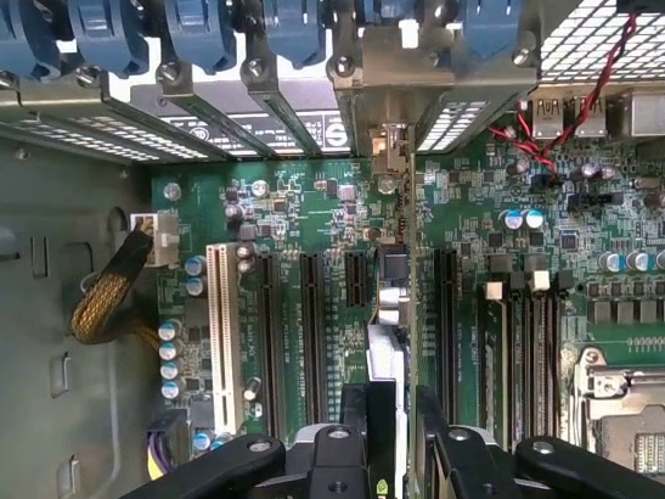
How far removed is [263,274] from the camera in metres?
0.216

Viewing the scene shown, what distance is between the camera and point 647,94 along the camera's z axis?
7.06 inches

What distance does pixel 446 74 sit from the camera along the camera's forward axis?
0.109 meters

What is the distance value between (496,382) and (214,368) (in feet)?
0.420

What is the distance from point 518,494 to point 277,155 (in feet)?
0.547

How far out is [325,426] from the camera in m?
0.119

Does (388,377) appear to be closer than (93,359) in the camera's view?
Yes

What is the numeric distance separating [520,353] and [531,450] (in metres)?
0.122

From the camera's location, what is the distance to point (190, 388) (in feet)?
0.752

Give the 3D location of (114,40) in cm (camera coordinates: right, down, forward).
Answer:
(-4.5, -4.3, 10.1)

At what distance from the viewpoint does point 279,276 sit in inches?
8.75

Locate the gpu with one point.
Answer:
[384,357]

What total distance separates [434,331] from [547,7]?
0.473ft

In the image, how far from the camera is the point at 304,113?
14.2 cm

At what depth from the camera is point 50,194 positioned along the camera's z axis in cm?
17.0

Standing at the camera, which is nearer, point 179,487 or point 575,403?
point 179,487

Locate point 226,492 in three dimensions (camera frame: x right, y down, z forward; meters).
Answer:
(-0.020, 0.047, 0.093)

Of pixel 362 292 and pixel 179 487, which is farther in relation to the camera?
pixel 362 292
